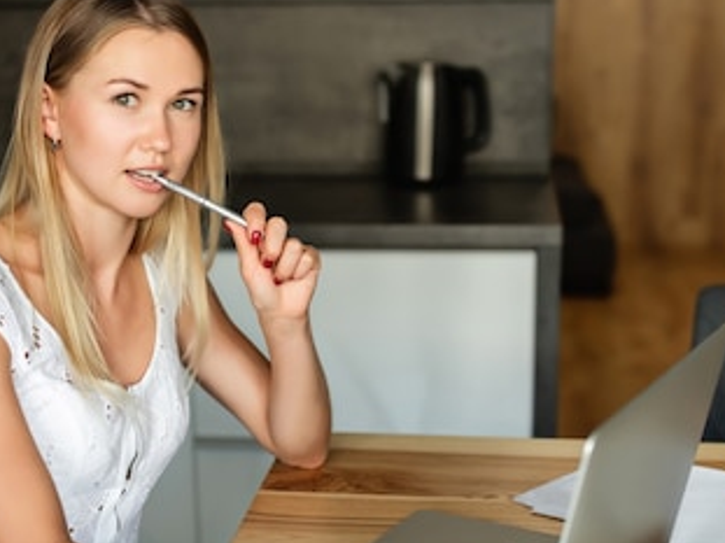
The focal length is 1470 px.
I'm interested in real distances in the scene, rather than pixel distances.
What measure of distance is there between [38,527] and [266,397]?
434 millimetres

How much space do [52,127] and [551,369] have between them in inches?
49.7

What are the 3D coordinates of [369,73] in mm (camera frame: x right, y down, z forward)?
(14, -402, 2998)

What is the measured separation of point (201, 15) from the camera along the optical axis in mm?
2998

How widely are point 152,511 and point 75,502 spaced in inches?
45.3

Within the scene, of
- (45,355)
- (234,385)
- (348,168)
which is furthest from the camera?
(348,168)

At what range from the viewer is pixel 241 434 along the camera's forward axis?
8.31 ft

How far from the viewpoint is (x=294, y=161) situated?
3.04 meters

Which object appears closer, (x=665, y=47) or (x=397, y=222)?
(x=397, y=222)

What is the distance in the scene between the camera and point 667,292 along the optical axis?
5.70 m

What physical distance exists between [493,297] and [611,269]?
3.18 meters

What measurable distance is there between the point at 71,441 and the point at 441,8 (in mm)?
1768

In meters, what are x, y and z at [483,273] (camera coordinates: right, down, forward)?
(0.20, 0.00, 2.45)

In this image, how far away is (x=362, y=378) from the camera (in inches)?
99.5

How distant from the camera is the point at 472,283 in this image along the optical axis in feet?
8.06

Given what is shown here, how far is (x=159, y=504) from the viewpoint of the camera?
2552mm

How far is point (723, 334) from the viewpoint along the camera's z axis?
3.79 ft

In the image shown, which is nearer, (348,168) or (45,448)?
(45,448)

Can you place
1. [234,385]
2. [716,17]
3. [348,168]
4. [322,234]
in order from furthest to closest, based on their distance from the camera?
[716,17]
[348,168]
[322,234]
[234,385]

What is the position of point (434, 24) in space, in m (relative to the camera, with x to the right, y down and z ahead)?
(0.14, -0.50, 2.97)

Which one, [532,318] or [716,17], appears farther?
[716,17]

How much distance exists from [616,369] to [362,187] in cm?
196

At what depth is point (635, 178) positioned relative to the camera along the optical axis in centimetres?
650
